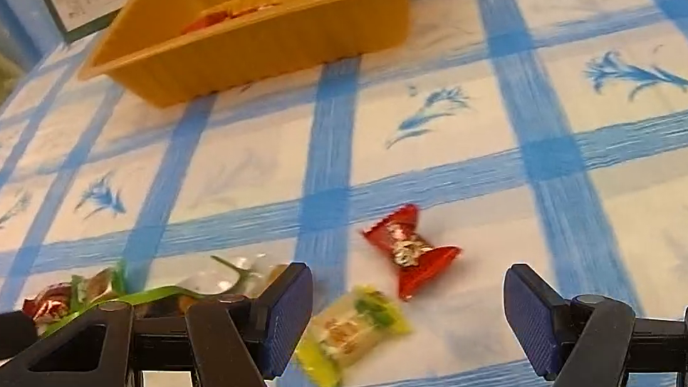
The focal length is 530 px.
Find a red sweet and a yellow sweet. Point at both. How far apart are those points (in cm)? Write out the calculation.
Red sweet: pixel (410, 246), depth ≈ 21.5 cm
Yellow sweet: pixel (350, 332), depth ≈ 19.7 cm
Offset across the image ≈ 3.9 cm
Depth offset = 21.5 - 19.7 = 1.8 cm
Total distance = √(offset across the image² + depth offset²) = √(3.9² + 1.8²) = 4.3 cm
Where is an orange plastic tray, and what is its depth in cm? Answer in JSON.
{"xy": [268, 40], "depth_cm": 35.0}
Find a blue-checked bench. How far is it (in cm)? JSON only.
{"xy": [624, 83], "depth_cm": 28.0}
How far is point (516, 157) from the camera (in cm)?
26.1
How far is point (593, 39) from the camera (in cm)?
31.8
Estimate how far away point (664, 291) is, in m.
0.183
